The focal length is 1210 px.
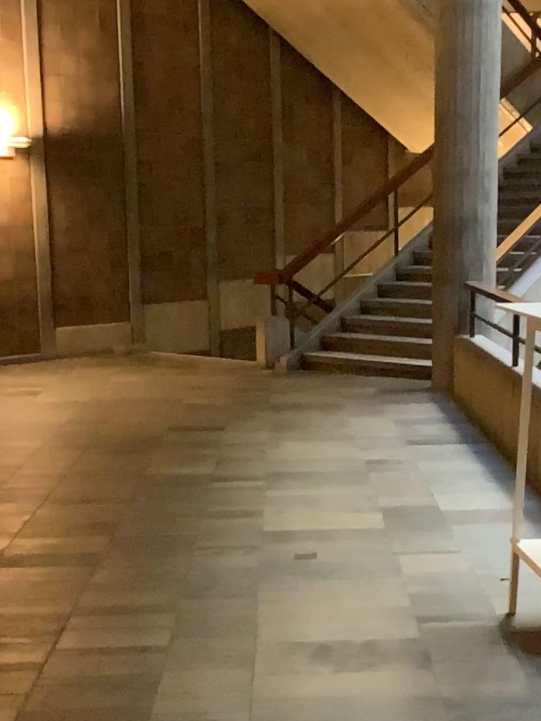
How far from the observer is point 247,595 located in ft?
15.4

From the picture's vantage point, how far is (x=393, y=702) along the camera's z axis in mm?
3682

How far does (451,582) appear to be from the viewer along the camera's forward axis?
4.78m

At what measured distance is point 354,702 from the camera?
3.69 m
